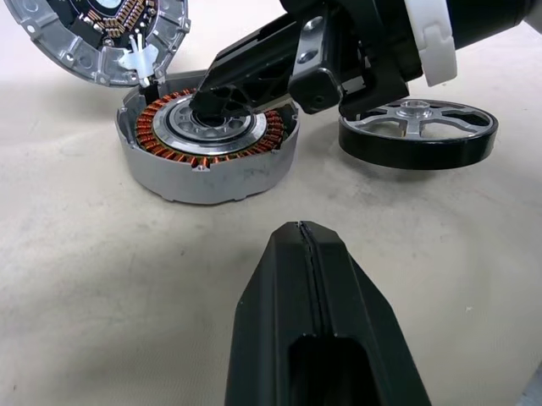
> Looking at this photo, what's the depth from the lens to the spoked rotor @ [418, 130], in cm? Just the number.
17.6
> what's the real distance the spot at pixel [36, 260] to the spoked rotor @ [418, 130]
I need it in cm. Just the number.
19.0
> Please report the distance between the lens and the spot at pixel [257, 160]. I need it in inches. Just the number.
5.9
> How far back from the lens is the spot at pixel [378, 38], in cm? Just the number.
11.4
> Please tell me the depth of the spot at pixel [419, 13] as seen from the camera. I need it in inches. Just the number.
4.1
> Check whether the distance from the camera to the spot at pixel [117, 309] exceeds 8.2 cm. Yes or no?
yes
